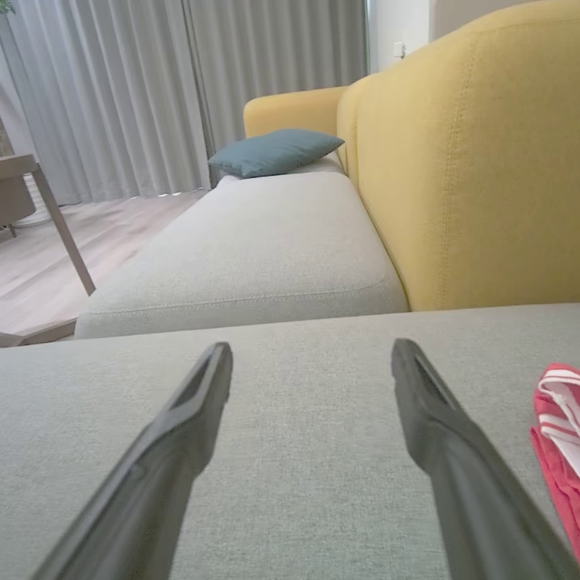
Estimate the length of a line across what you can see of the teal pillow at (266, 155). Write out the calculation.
Real size ≈ 53.6 cm
Edges: (218, 169), (335, 136)
Apparent size = √((335 - 218)² + (169 - 136)²) = 122 px
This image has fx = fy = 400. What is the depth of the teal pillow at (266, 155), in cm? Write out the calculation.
Distance from the camera = focal length · real size / apparent size = 400 · 53.6 / 122 = 175.7 cm
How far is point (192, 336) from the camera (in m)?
0.45
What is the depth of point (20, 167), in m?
1.03
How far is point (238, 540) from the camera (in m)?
0.22
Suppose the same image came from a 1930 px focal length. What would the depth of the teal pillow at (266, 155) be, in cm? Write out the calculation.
Distance from the camera = focal length · real size / apparent size = 1930 · 53.6 / 122 = 847.9 cm
